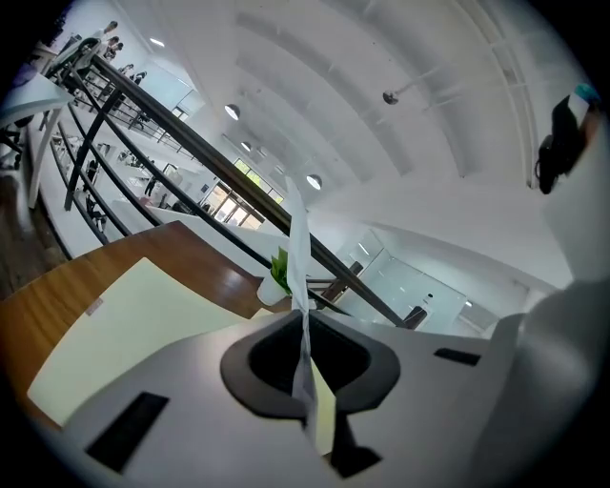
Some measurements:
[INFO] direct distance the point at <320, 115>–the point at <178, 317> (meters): 4.338
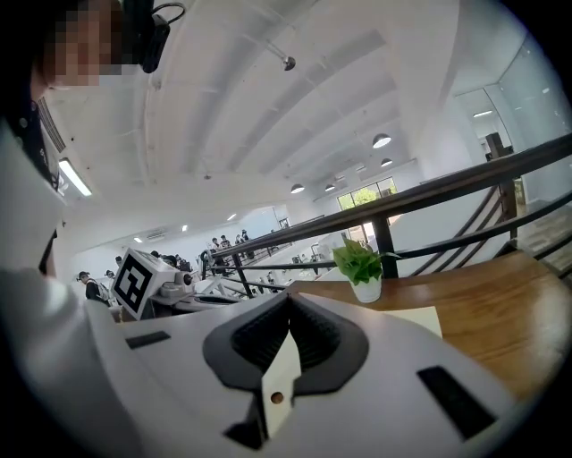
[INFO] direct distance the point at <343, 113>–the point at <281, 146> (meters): 2.025
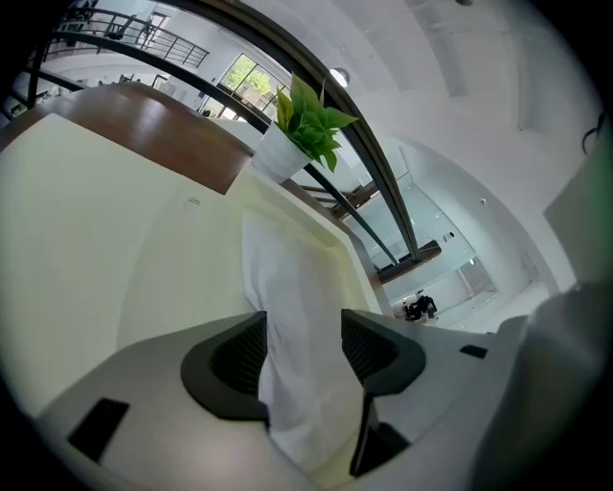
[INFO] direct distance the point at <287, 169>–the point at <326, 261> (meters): 0.182
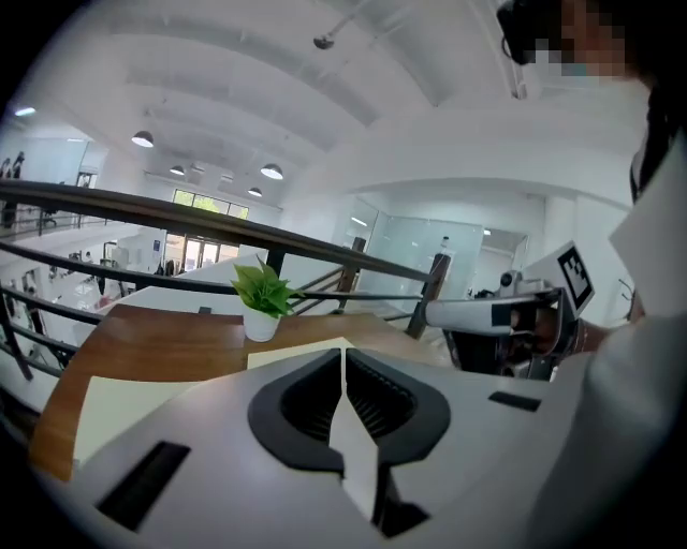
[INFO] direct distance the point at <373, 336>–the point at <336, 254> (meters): 0.354
